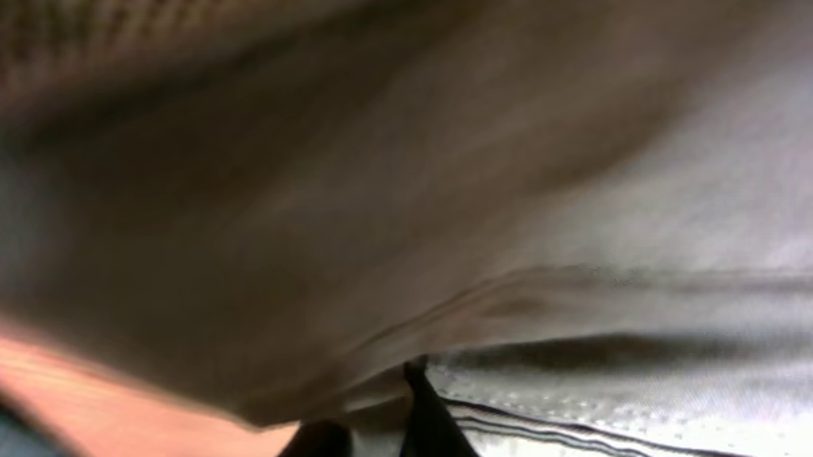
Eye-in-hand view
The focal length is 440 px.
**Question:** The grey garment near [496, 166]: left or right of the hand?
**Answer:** Should be right.

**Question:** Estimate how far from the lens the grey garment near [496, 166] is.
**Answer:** 2.9 inches or so.

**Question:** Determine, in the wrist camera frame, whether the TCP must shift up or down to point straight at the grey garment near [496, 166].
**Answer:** Go up to aim at the grey garment near [496, 166].

